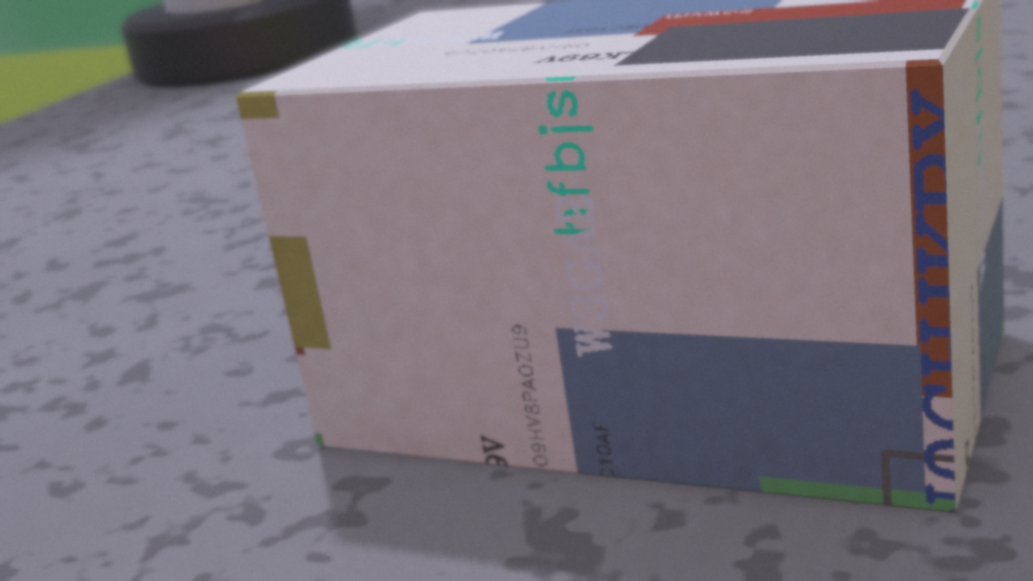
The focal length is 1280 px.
How much is the distance from the box near (650, 240) to the spot at (586, 45)? Answer in metres.
Estimated: 0.040 metres.

At what distance from the camera does the spot at (961, 364) appear? Answer in metres.
Its depth is about 0.209 metres.

distance camera the spot at (335, 116)
Answer in metres.
It's roughly 0.231 metres from the lens.

Let me know the depth of the box near (650, 240). Answer in metres.
0.213 metres.

Find the depth of the spot at (587, 35). Answer in metres.
Approximately 0.239 metres.

the depth at the spot at (545, 19)? Answer in metres.
I'd say 0.261 metres.

